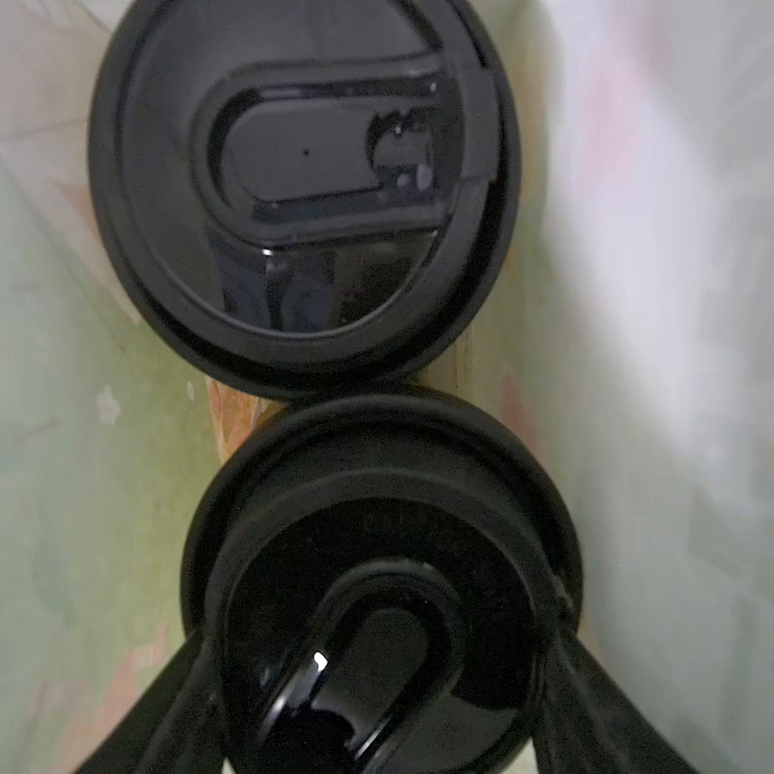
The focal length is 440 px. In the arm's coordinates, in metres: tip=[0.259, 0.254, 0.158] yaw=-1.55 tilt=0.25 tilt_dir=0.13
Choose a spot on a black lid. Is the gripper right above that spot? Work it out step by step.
Black lid: pixel (307, 143)
Going straight down, the gripper lands at: (374, 629)
Offset right in the image ~ -0.012 m
Offset up in the image ~ 0.091 m
Image right, in the arm's axes = (cos(yaw), sin(yaw)) = (cos(-1.55), sin(-1.55)) = (0.021, -1.000)
Image up, in the arm's axes = (-sin(yaw), cos(yaw)) = (1.000, 0.021)
Move = offset right * image right + offset up * image up = -0.012 * (0.021, -1.000) + 0.091 * (1.000, 0.021) = (0.091, 0.014) m
Goal = tip + move = (0.259, 0.254) + (0.091, 0.014) = (0.350, 0.268) m
Length of the move = sqrt(0.091**2 + 0.014**2) = 0.092 m
Lined up (within 0.02 m)? 0.092 >= 0.02, so no
